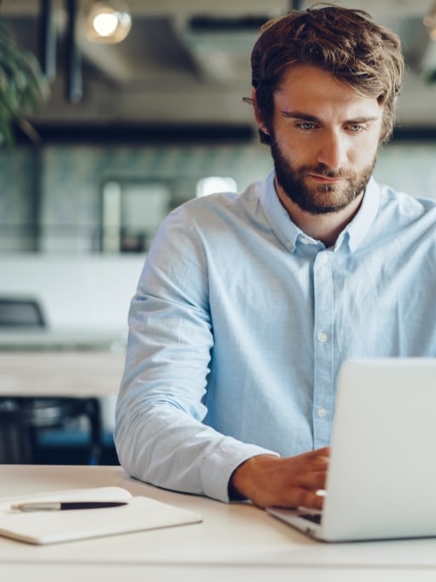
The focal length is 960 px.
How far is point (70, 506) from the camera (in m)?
1.067
